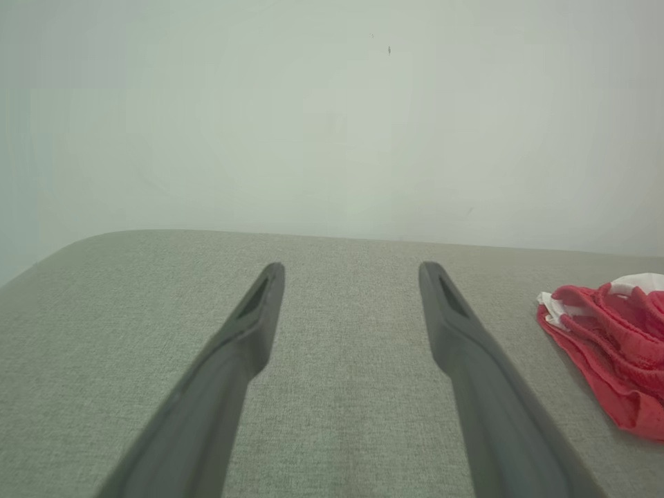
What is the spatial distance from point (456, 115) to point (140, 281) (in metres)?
0.523

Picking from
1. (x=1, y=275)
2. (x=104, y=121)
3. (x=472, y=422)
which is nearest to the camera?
(x=472, y=422)

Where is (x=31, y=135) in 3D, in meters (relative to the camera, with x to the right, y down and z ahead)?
(-0.512, -0.195, 0.576)

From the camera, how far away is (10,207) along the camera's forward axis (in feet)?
2.061

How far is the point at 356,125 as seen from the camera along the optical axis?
0.567m

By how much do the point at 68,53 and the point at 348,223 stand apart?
52.5 centimetres

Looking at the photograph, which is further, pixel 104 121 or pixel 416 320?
pixel 104 121

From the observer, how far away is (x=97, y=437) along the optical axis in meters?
0.194

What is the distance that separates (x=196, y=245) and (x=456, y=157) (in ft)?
1.473

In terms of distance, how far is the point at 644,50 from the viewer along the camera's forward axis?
1.656 feet

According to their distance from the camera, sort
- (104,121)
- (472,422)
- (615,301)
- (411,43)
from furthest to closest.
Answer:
1. (104,121)
2. (411,43)
3. (615,301)
4. (472,422)

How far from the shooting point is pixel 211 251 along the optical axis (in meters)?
0.399

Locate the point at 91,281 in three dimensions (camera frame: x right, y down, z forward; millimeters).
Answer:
(-244, 33, 342)

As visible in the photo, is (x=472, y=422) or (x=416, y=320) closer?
(x=472, y=422)

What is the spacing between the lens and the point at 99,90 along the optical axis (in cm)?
54.9

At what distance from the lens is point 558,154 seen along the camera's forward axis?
577mm

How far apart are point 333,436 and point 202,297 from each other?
18.1cm

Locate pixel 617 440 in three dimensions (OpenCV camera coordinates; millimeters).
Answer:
(187, 126, 196)

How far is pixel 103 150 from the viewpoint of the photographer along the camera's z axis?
587 mm

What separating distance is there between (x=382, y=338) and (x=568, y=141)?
548 millimetres

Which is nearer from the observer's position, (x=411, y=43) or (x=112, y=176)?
(x=411, y=43)

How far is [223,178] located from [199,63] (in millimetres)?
179

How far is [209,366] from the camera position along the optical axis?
0.230 feet
